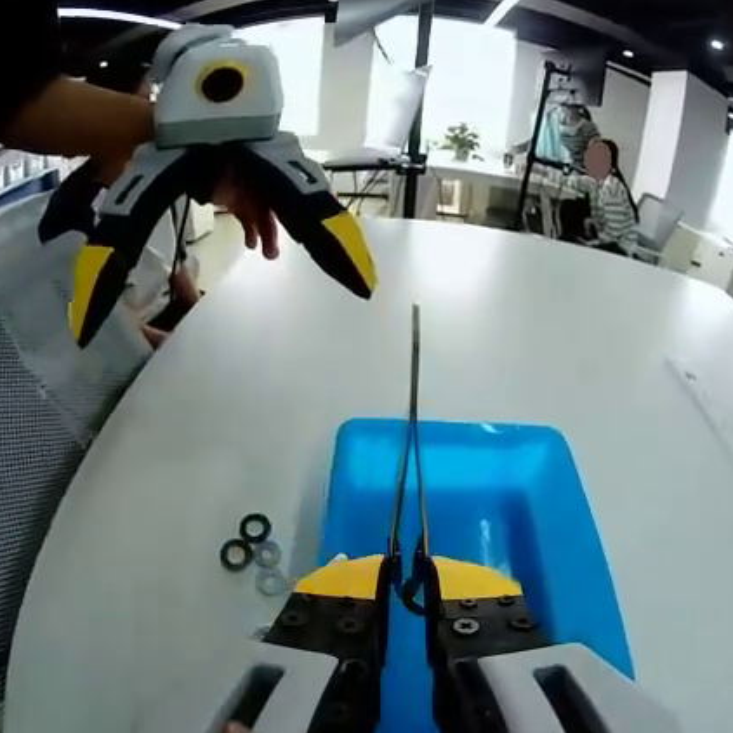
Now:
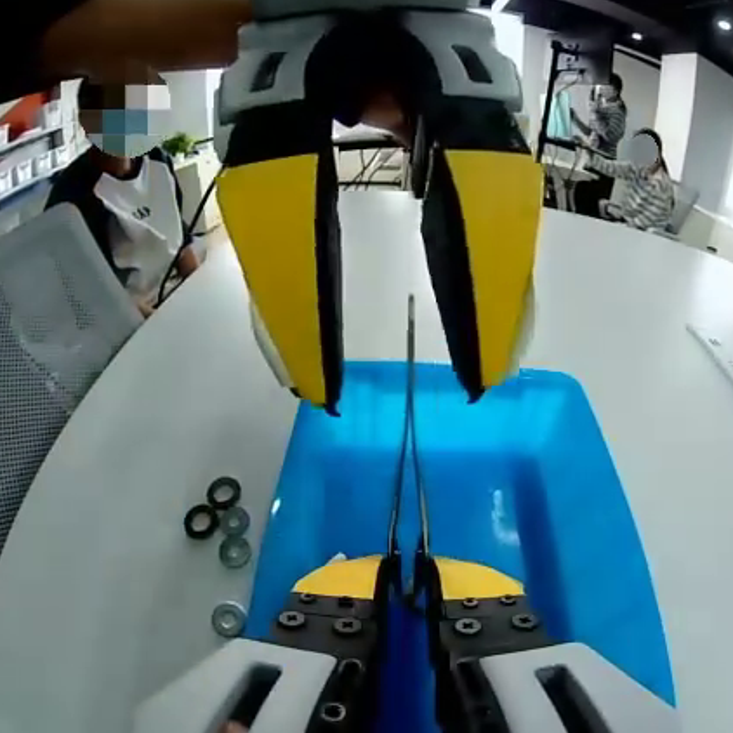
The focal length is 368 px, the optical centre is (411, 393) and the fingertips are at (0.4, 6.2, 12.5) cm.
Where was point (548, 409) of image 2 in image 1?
[533, 455]
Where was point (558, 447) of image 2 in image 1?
[542, 486]
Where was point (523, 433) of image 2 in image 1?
[512, 473]
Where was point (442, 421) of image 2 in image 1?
[440, 462]
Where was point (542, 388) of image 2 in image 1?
[530, 439]
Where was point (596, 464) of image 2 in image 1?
[574, 506]
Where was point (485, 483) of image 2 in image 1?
[479, 515]
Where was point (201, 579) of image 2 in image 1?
[237, 607]
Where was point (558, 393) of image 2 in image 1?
[541, 443]
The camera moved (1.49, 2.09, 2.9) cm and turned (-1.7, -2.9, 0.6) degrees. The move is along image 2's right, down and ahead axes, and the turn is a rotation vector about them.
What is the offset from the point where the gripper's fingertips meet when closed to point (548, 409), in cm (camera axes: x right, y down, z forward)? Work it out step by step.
Same point in image 1: (533, 455)
Lens distortion: too large to triangulate
Depth by eye: about 16.7 cm
Right of the camera: about 6.5 cm
Down from the camera: about 0.8 cm
From the fingertips = (right, down, depth) - fingertips = (6.5, 0.8, 16.7) - (0.4, 6.2, 12.5) = (6.1, -5.4, 4.2) cm
Between the fingers? no
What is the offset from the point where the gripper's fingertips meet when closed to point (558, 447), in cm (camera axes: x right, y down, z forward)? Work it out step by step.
Same point in image 1: (542, 486)
Lens distortion: too large to triangulate
Depth by eye: about 16.2 cm
Right of the camera: about 6.9 cm
Down from the camera: about 2.5 cm
From the fingertips = (right, down, depth) - fingertips = (6.9, 2.5, 16.2) - (0.4, 6.2, 12.5) = (6.5, -3.7, 3.7) cm
Between the fingers? no
